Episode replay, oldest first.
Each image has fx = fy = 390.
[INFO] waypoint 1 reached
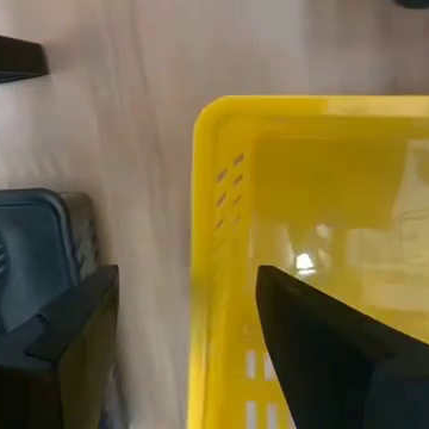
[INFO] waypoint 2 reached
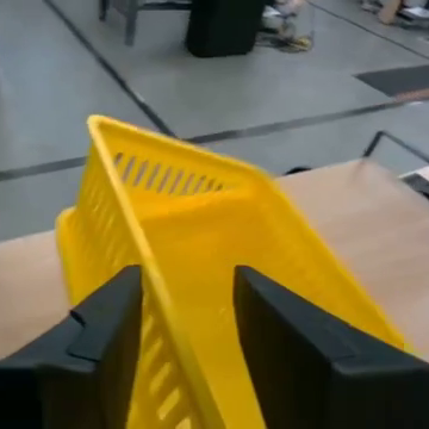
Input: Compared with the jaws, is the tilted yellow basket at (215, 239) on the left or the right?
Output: right
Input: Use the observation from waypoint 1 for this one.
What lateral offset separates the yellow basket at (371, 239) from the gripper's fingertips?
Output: 0.067m to the right
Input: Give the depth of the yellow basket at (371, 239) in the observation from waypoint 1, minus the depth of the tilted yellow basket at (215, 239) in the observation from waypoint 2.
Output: -0.075m
